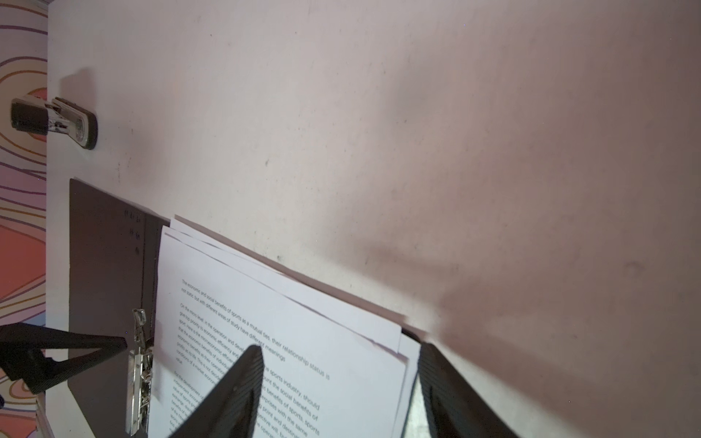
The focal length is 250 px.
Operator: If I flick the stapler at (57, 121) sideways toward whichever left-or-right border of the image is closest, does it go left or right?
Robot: left
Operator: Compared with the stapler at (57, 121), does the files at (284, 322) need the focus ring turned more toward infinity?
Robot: no
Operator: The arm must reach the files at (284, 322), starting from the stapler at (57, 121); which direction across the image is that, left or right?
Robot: right
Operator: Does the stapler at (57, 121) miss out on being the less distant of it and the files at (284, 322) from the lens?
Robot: yes
